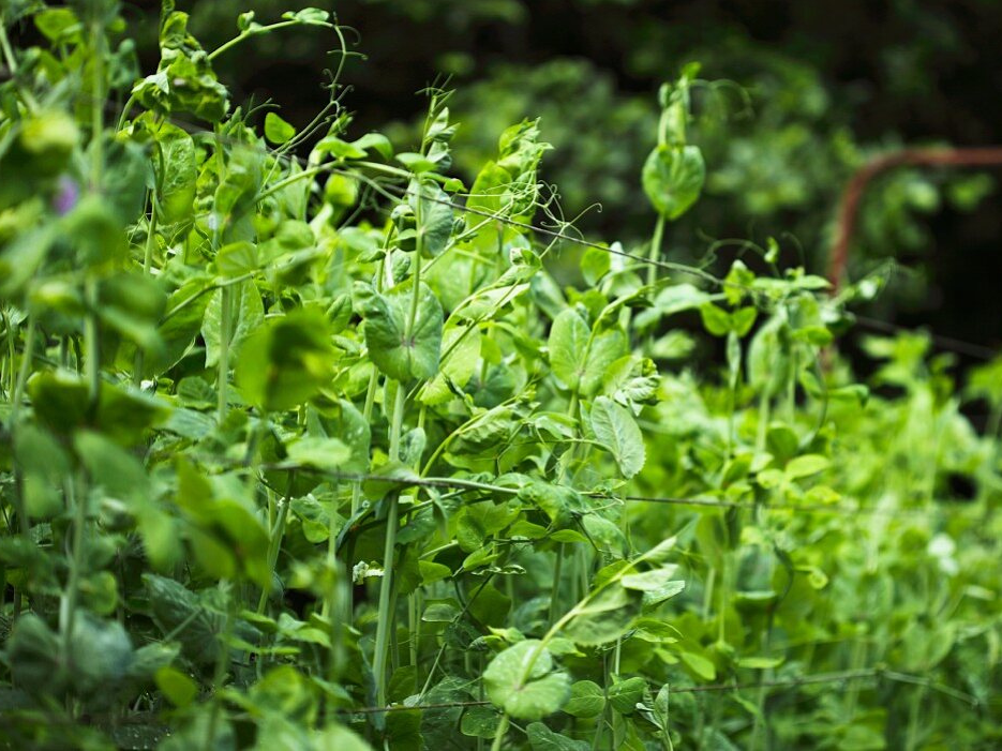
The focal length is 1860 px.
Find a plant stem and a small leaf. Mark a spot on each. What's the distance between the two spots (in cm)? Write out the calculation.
Plant stem: at (387, 561), depth ≈ 112.5 cm
Small leaf: at (405, 333), depth ≈ 112.5 cm
Gap across the image ≈ 13.8 cm
Depth gap = 112.5 - 112.5 = 0.0 cm
Distance = √(gap across the image² + depth gap²) = √(13.8² + 0.0²) = 13.8 cm
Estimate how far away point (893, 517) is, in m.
1.855
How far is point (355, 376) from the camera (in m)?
1.211
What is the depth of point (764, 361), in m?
1.597
